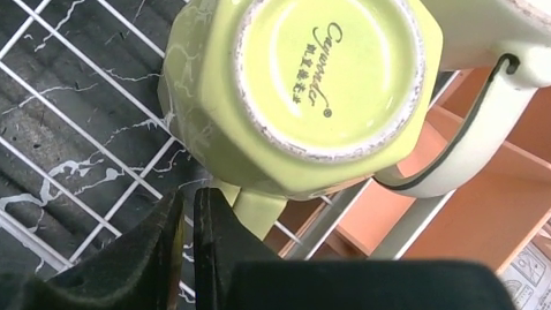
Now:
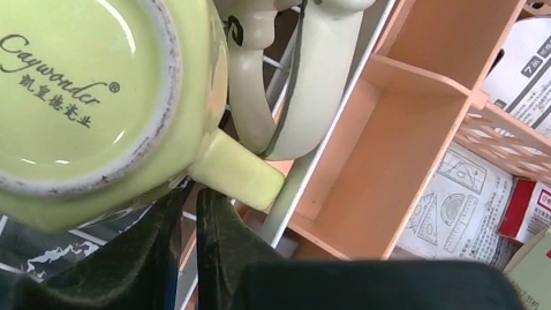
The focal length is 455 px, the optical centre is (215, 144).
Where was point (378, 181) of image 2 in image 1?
[461, 244]
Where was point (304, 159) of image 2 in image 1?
[427, 203]
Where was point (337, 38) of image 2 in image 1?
[511, 104]
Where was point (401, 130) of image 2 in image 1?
[491, 204]
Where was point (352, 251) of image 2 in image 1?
hidden
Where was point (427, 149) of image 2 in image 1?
[519, 224]
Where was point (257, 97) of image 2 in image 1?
hidden
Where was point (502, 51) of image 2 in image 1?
out of view
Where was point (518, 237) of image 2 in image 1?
out of view
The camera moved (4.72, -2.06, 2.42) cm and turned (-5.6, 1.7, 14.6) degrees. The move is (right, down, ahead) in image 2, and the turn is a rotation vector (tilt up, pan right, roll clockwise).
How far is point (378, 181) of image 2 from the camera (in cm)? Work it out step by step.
Match in image 1: (461, 244)
Lens distortion: small
Corrected for the turn = (461, 244) rotated by (5.6, -1.7, -14.6) degrees = (453, 136)
Shift in x = 453 - 378 = 75 px
Pixels from centre = 453 - 215 = 238 px
Depth = (focal length · move right - pixels from centre · move ahead) / shift = (455 · 4.72 - 238 · 2.42) / 75 = (2147.6 - 575.96) / 75 = 1571.64 / 75 = 21.0 cm
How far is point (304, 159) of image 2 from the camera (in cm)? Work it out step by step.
Match in image 1: (427, 203)
Lens distortion: small
Corrected for the turn = (427, 203) rotated by (5.6, -1.7, -14.6) degrees = (413, 106)
Shift in x = 413 - 304 = 109 px
Pixels from centre = 413 - 215 = 198 px
Depth = (focal length · move right - pixels from centre · move ahead) / shift = (455 · 4.72 - 198 · 2.42) / 109 = (2147.6 - 479.16) / 109 = 1668.44 / 109 = 15.3 cm
